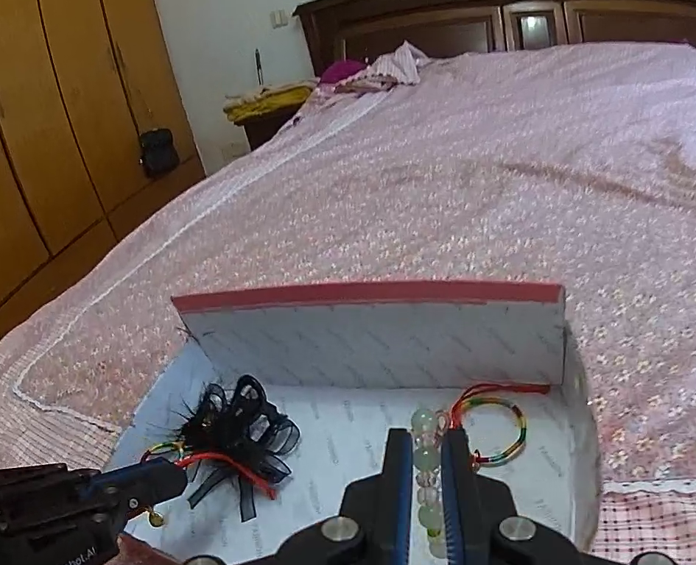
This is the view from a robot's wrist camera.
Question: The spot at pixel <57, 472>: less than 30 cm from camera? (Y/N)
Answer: Y

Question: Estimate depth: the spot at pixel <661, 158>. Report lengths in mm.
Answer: about 523 mm

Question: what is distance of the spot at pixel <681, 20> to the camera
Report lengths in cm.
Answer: about 120.7 cm

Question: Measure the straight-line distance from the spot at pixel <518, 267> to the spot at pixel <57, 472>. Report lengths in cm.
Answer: about 38.8 cm

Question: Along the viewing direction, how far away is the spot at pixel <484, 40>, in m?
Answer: about 1.600 m

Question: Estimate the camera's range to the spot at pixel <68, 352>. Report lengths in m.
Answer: about 0.488 m

